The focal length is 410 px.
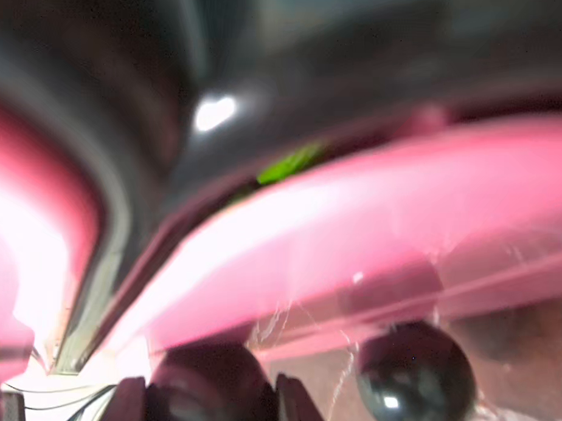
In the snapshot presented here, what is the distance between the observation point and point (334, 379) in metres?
0.211

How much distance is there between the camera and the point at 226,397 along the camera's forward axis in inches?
3.77

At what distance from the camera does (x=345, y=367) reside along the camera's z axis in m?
0.205

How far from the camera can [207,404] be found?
9.4 cm

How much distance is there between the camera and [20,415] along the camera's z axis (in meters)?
0.150

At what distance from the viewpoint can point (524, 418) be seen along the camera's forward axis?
13.9 cm

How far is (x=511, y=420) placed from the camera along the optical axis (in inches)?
5.61

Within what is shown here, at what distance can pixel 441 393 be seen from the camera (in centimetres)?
13.4

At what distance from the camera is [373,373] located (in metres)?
0.141
